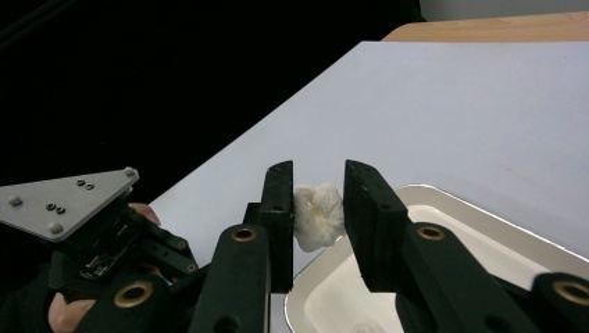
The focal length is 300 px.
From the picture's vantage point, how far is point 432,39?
48.2cm

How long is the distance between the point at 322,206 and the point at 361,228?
1.5 centimetres

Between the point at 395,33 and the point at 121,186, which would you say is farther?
the point at 395,33

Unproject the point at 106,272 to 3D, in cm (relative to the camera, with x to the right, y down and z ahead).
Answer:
(-12.8, 7.3, 20.5)

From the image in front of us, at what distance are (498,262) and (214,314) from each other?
0.203 meters

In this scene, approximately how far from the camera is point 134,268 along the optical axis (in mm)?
222

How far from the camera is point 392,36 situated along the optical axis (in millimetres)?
572

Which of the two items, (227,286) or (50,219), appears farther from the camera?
(50,219)

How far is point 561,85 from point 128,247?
1.270 ft

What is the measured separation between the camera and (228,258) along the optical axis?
0.202ft

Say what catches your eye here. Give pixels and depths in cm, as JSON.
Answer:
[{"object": "white square tray", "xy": [488, 229], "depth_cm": 20.0}]

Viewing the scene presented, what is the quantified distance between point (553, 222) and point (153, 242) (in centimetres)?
27.8

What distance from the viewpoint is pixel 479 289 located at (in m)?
0.052

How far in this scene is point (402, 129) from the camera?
0.333 m

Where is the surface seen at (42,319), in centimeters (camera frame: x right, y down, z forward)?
(-19.4, 11.9, 23.2)

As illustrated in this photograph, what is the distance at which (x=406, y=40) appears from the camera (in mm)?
528

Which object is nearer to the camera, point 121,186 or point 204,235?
point 121,186

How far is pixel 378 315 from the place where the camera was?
0.661 ft
